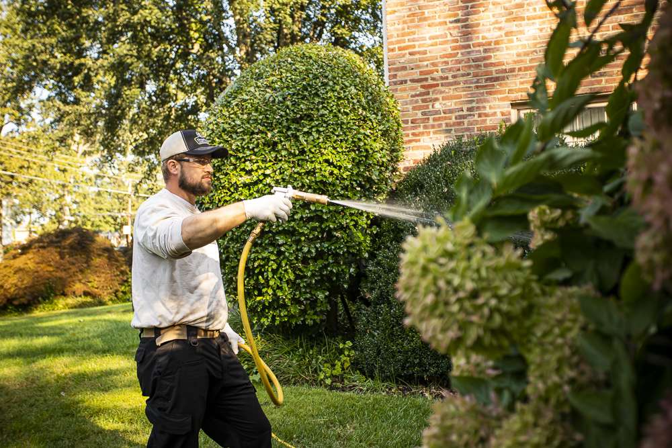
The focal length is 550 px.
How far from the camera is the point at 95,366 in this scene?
7.17 meters

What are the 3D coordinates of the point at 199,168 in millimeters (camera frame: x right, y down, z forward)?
(-857, -351, 3463)

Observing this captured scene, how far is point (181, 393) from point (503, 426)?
252 centimetres

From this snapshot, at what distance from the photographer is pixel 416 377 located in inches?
216

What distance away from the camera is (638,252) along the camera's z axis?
59 centimetres

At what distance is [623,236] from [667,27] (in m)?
0.24

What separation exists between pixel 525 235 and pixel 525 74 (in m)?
3.16

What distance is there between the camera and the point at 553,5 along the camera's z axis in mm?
906

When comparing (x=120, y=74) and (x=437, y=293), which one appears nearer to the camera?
(x=437, y=293)

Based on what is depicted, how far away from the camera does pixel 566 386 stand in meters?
0.71

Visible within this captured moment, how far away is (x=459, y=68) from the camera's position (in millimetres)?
6984

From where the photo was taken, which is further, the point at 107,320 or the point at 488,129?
the point at 107,320

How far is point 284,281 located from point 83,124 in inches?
568

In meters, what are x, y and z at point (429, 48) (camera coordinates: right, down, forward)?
(1.20, -2.26, 7.07)

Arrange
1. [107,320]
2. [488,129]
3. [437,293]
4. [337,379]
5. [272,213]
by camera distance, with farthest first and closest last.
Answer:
1. [107,320]
2. [488,129]
3. [337,379]
4. [272,213]
5. [437,293]

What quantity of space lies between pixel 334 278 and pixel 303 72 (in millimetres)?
2387

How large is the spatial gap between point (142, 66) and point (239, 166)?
34.2 feet

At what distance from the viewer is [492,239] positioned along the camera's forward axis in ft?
2.51

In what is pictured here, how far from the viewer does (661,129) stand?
60cm

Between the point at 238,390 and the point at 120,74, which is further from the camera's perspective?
the point at 120,74

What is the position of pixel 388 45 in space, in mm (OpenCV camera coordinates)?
(690, -2337, 7188)

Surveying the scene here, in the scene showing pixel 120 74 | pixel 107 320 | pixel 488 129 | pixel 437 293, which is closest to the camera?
pixel 437 293

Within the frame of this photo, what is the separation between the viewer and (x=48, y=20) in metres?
15.6
